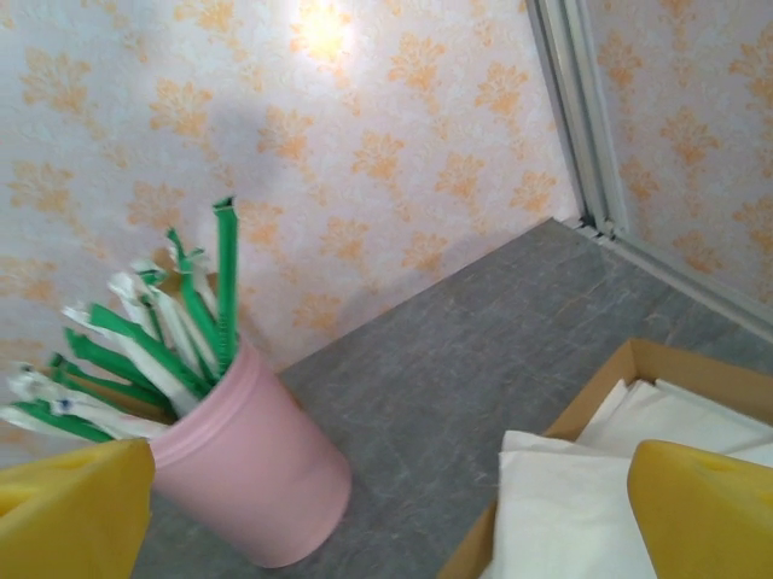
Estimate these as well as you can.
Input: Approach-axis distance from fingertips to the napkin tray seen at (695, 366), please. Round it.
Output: About 16 cm.
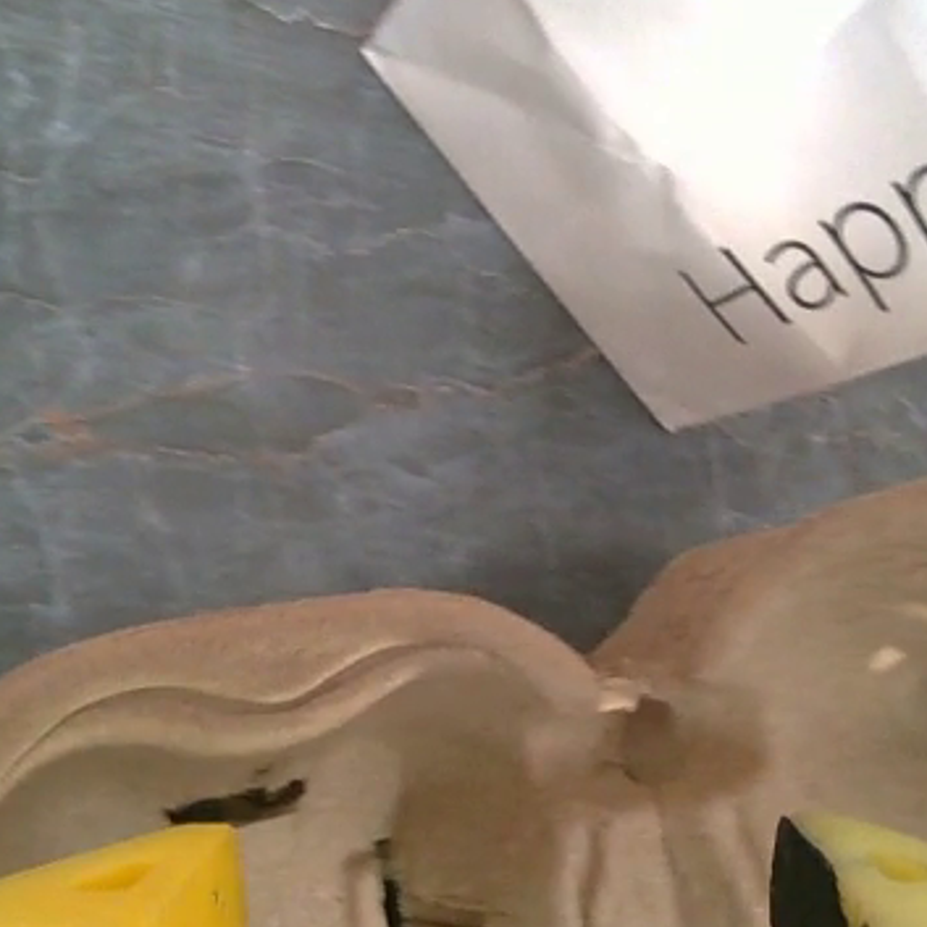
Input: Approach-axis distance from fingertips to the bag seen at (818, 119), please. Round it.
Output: About 10 cm.
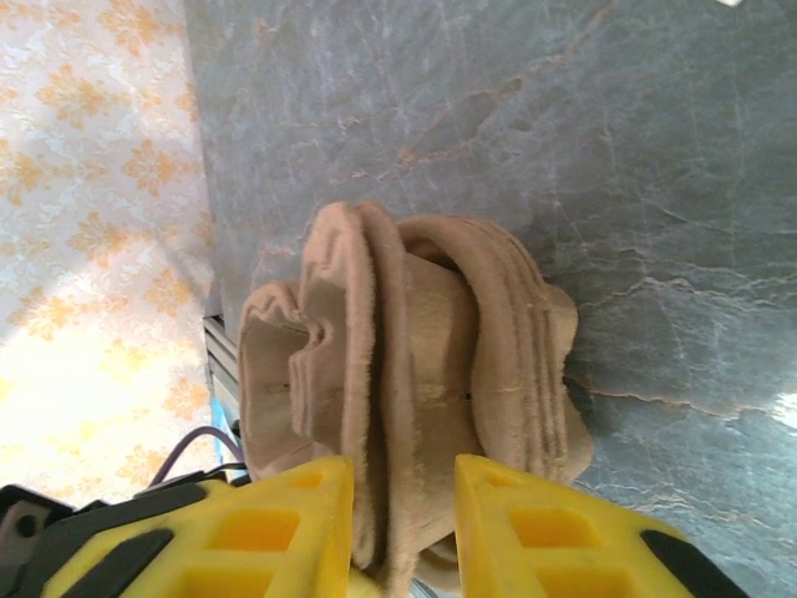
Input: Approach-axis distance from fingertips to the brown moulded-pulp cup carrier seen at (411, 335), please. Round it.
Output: About 2 cm.
